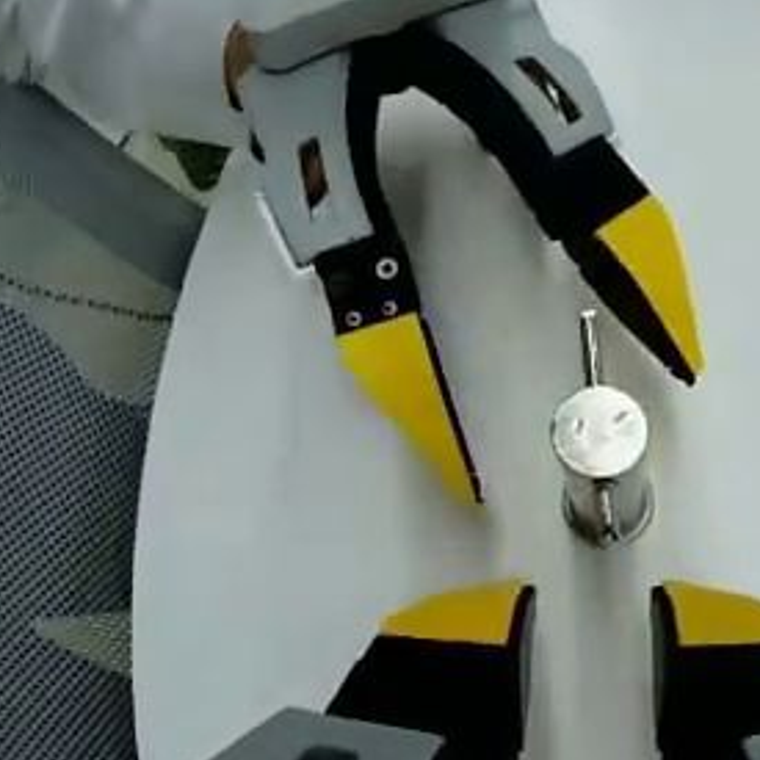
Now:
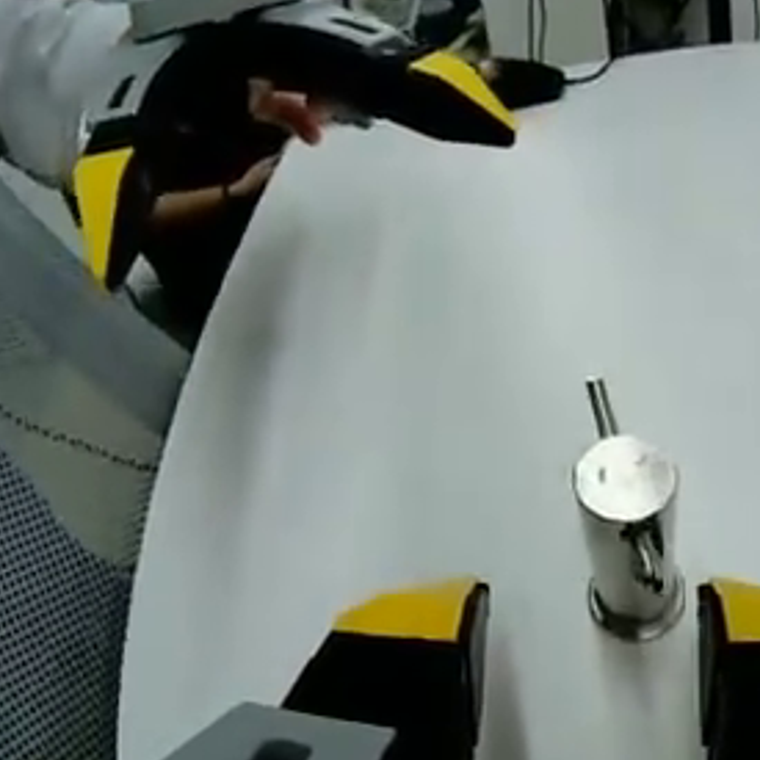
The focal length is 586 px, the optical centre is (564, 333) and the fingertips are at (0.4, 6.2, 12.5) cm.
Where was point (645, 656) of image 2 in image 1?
[608, 560]
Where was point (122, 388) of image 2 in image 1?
[130, 246]
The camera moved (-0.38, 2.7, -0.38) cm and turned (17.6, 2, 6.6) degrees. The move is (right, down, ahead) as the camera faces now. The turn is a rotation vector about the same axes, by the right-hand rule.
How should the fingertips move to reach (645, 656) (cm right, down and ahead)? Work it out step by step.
In image 1: (608, 560)
Lens distortion: too large to triangulate
Depth by eye ≈ 13.4 cm
Right of the camera ≈ 2.1 cm
Down from the camera ≈ 8.4 cm
From the fingertips = (right, down, depth) - fingertips = (2.1, 8.4, 13.4) - (0.4, 6.2, 12.5) = (1.7, 2.2, 0.9) cm
Would closing now pinch that exact spot? no
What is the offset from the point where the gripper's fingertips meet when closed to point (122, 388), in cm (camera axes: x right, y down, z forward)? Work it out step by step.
In image 1: (130, 246)
Lens distortion: too large to triangulate
Depth by eye ≈ 23.1 cm
Right of the camera ≈ -22.2 cm
Down from the camera ≈ 2.8 cm
From the fingertips = (right, down, depth) - fingertips = (-22.2, 2.8, 23.1) - (0.4, 6.2, 12.5) = (-22.6, -3.4, 10.6) cm
Would closing now pinch that exact spot? no
